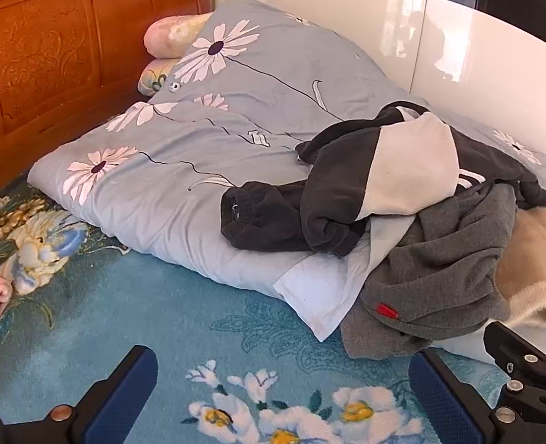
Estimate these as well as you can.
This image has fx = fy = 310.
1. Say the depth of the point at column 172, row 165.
It's 459 millimetres away.
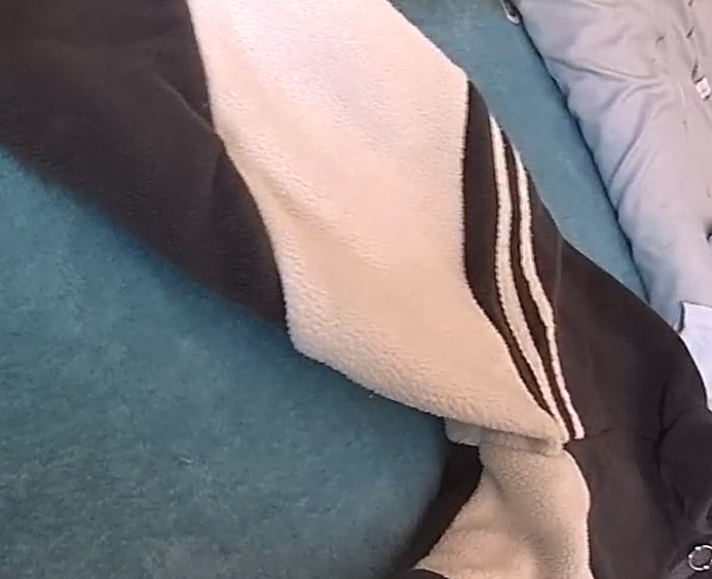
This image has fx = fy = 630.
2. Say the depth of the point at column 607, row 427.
It's 305 millimetres away.
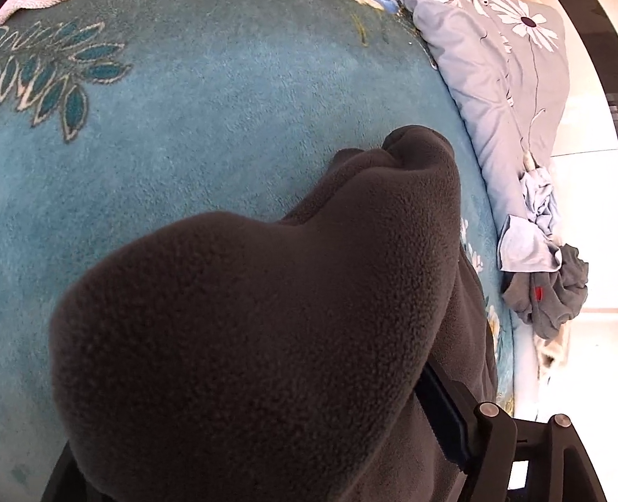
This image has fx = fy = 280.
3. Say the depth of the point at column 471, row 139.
It's 315 millimetres away.
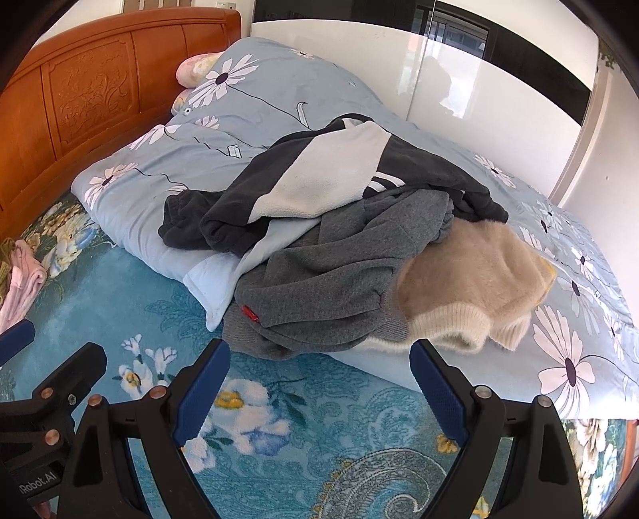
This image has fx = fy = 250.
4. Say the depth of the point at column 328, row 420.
It's 221 millimetres away.
